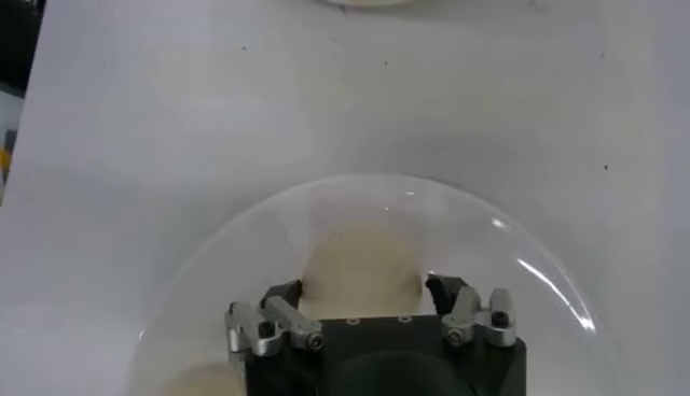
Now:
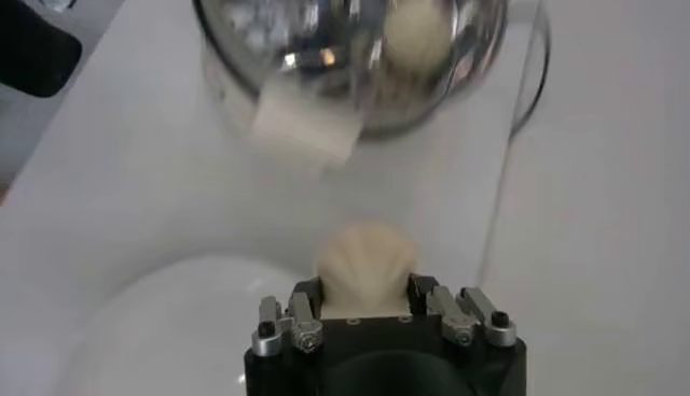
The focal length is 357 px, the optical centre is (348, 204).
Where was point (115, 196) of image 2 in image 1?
[148, 140]
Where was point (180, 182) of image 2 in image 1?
[231, 94]
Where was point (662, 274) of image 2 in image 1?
out of view
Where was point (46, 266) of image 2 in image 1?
[87, 263]
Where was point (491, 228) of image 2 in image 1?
out of view
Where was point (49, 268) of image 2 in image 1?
[91, 265]
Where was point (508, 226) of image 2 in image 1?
out of view
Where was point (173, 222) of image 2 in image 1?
[237, 156]
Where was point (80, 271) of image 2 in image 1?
[131, 261]
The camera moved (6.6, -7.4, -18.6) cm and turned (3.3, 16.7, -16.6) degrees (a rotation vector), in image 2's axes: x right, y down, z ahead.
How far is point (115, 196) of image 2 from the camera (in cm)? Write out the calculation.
Same point in image 1: (148, 140)
Lens distortion: small
Corrected for the turn = (148, 140) rotated by (-3.3, -16.7, 16.6) degrees = (19, 65)
Parallax in y = 65 - 196 = -131 px
Pixels from centre = 65 - 204 = -139 px
Depth = (focal length · move down - pixels from centre · move ahead) / parallax = (357 · (-7.4) - (-139) · (-18.6)) / (-131) = (-2641.8 - 2585.4) / (-131) = -5227.2 / (-131) = 39.9 cm
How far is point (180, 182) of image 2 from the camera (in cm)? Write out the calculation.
Same point in image 1: (231, 94)
Lens distortion: small
Corrected for the turn = (231, 94) rotated by (-3.3, -16.7, 16.6) degrees = (146, 54)
Parallax in y = 54 - 182 = -128 px
Pixels from centre = 54 - 204 = -150 px
Depth = (focal length · move down - pixels from centre · move ahead) / parallax = (357 · (-7.4) - (-150) · (-18.6)) / (-128) = (-2641.8 - 2790) / (-128) = -5431.8 / (-128) = 42.4 cm
